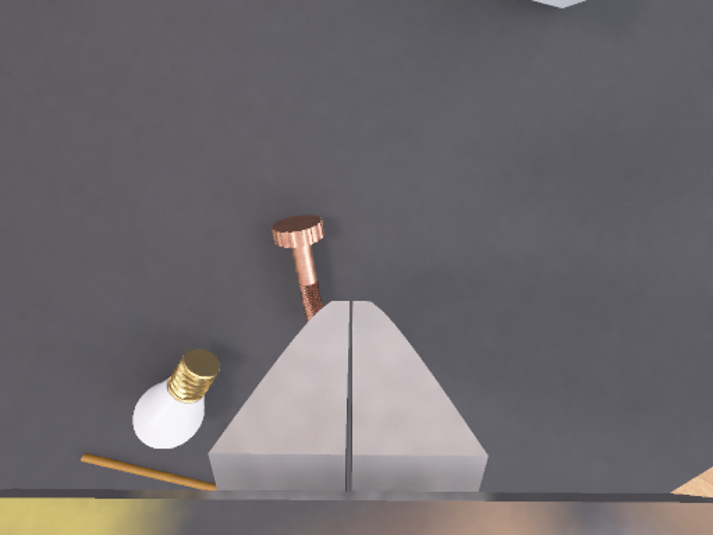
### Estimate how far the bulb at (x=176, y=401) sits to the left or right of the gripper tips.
left: 7.5cm

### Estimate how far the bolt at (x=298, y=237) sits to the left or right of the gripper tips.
left: 1.9cm

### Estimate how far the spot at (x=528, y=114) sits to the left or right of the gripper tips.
right: 6.5cm

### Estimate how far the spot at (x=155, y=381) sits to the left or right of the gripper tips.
left: 9.7cm

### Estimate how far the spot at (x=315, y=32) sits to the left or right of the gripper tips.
left: 1.2cm

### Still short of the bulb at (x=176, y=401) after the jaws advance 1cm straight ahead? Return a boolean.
true

